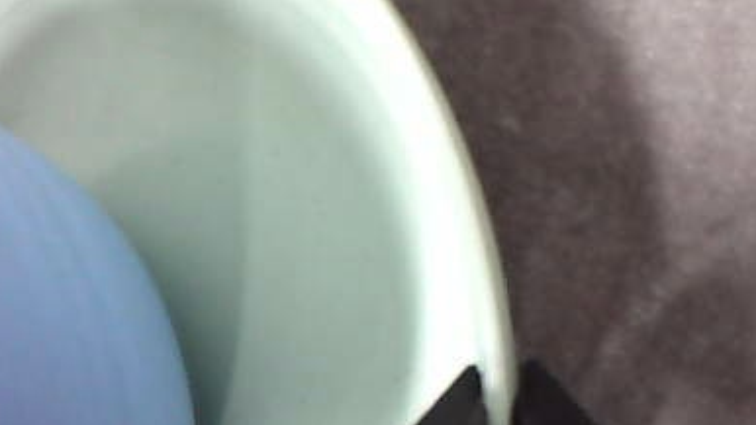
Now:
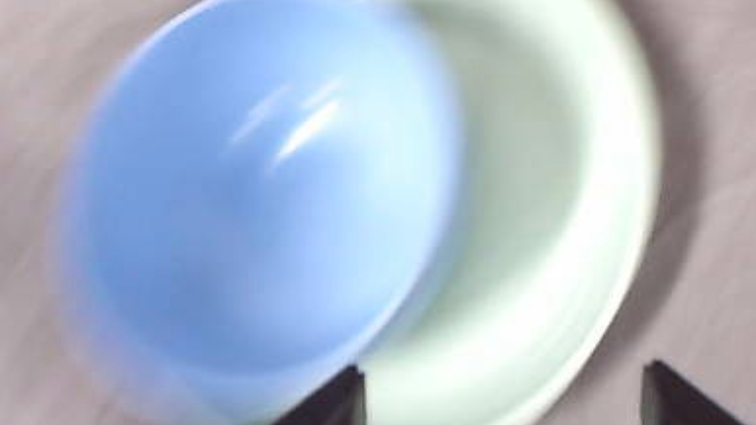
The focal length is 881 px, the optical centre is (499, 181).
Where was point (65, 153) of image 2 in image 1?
out of view
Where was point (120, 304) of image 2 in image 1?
out of view
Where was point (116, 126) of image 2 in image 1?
out of view
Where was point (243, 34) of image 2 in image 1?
out of view
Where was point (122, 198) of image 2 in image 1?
out of view
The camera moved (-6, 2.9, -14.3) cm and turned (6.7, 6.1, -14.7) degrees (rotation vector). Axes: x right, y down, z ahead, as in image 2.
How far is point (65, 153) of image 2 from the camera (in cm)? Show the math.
In image 1: out of view, so can't triangulate
Depth by eye: about 36.6 cm
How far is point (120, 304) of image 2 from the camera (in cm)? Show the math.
In image 1: out of view, so can't triangulate
Depth by eye: about 28.0 cm
